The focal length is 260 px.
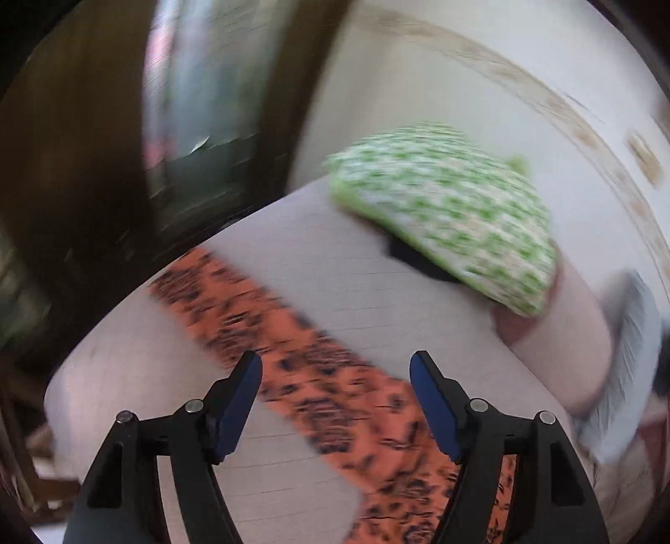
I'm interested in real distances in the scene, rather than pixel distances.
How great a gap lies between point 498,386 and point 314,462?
0.406 metres

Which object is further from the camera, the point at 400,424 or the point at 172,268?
the point at 172,268

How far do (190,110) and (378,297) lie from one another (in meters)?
0.634

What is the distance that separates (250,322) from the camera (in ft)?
1.038

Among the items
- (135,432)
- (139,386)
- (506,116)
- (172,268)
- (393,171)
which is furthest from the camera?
(506,116)

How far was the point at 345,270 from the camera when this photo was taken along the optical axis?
0.445 metres

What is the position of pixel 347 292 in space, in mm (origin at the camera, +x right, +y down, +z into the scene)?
(22, 7, 420)

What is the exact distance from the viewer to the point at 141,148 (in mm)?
409

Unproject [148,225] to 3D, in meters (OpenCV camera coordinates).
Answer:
(-0.529, -0.179, 0.582)

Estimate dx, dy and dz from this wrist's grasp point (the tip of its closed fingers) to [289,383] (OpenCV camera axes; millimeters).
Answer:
(-53, 80, 160)

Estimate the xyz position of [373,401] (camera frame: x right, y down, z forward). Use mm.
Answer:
(51, 145, 305)

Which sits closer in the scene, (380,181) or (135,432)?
(135,432)

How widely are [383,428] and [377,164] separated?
426 mm

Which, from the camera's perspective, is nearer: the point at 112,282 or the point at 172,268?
the point at 172,268

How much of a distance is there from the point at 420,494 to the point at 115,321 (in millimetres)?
474

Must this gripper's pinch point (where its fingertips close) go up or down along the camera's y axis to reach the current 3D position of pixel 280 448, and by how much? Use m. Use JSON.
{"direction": "down", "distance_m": 0.149}

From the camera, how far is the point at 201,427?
2.49 inches

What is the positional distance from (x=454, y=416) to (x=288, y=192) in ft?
3.538

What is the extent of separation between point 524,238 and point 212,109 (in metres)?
0.771

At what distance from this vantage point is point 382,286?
1.483 feet

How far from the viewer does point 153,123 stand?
1.293 ft

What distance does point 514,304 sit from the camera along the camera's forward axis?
40.7cm

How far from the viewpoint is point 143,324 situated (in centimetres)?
27.0

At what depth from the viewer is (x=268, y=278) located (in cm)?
38.7

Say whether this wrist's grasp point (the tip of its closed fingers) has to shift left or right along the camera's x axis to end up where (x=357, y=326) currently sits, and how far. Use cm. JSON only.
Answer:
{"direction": "right", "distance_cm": 3.7}

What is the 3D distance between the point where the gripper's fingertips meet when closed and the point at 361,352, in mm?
247

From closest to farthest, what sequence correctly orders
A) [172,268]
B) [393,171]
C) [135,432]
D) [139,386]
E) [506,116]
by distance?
[135,432], [139,386], [172,268], [393,171], [506,116]
